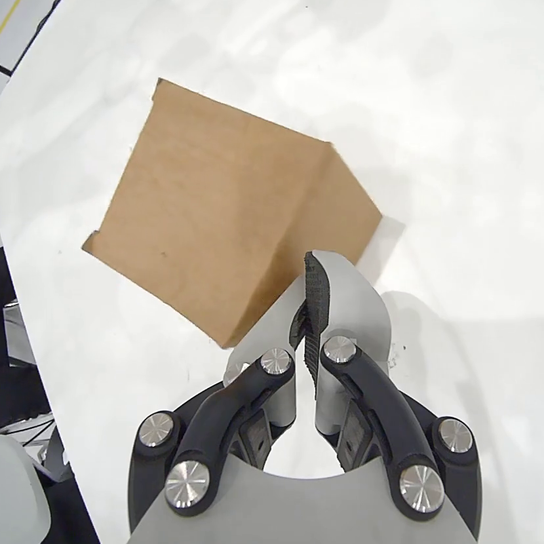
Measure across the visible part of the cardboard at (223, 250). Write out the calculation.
Actual size ≈ 7.9 cm
Edge pixels: (191, 321), (280, 126)
Size in the image = √((280 - 191)² + (321 - 126)²) = 214 px
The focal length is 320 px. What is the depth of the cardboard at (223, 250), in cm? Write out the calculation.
Distance from the camera = focal length × actual size / size in the image = 320 × 7.9 / 214 = 11.8 cm
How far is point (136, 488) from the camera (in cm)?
6.3
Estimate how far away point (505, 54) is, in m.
0.161
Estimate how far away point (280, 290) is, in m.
0.124
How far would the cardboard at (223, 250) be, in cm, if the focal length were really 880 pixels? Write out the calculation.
Distance from the camera = focal length × actual size / size in the image = 880 × 7.9 / 214 = 32.5 cm
